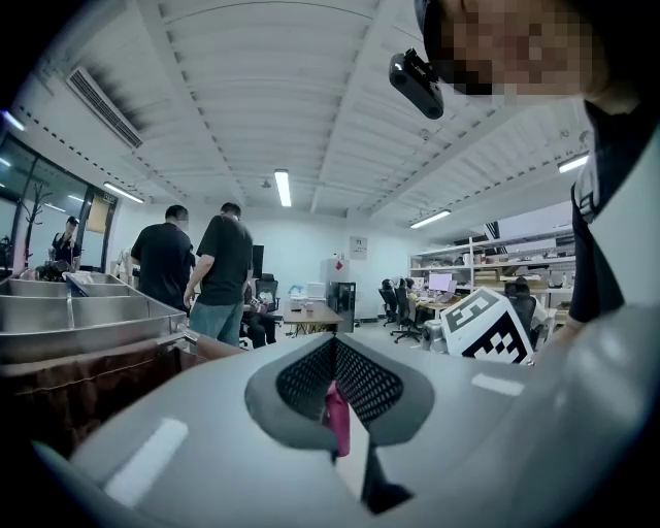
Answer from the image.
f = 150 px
Query: For my depth test, please say which of the surface at (395, 368) and the surface at (340, 364) is the farther object.
Result: The surface at (340, 364) is more distant.
Query: What's the camera depth reading for the surface at (264, 370)?
Result: Depth: 0.061 m.
Query: the depth at the surface at (368, 388)?
Result: The surface at (368, 388) sits about 0.069 m away.
